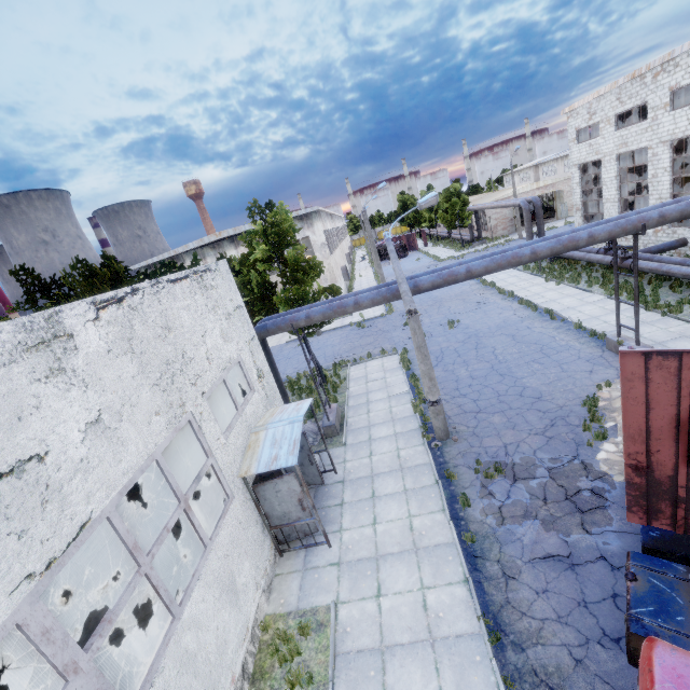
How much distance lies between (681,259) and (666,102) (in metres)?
9.81

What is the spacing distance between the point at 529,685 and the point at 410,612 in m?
2.32

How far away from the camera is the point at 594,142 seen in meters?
26.3

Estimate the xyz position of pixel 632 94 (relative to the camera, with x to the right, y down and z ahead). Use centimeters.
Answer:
(1833, -1600, 2202)

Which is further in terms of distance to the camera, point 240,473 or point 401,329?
point 401,329

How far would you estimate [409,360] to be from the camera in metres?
18.5

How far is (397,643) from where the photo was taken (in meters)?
6.92

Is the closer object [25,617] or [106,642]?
[25,617]

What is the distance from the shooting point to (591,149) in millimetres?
26859

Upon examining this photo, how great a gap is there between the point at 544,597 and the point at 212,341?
943cm

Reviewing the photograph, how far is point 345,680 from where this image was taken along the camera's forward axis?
659 centimetres

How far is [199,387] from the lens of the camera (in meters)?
8.08

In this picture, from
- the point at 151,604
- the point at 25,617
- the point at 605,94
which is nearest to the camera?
the point at 25,617

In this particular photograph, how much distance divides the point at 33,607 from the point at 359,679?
574cm

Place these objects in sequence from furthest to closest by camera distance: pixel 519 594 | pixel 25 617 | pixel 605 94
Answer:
pixel 605 94, pixel 519 594, pixel 25 617

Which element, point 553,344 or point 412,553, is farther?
point 553,344

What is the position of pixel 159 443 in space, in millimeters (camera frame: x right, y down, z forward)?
(-3409, 1808, 6324)

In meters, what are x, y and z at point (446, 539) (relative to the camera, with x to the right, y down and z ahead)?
(2.56, 4.89, 8.66)

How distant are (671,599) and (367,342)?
19790 mm

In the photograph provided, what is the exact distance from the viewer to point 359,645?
23.2 feet

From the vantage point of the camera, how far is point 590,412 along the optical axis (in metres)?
10.7

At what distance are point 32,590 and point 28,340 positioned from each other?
297 centimetres

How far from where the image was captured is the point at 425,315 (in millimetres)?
25984
